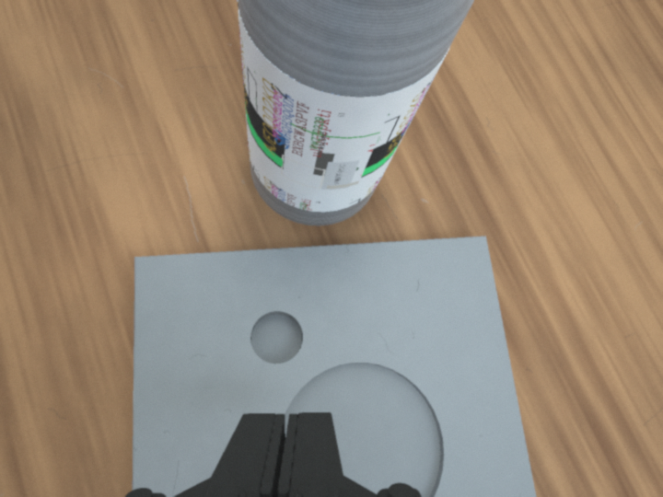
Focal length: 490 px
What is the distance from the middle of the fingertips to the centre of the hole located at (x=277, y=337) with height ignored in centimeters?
3
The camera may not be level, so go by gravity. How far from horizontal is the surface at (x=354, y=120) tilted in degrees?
90
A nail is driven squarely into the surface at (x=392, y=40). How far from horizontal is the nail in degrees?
23
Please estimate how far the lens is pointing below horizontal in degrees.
72
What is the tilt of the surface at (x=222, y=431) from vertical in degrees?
90
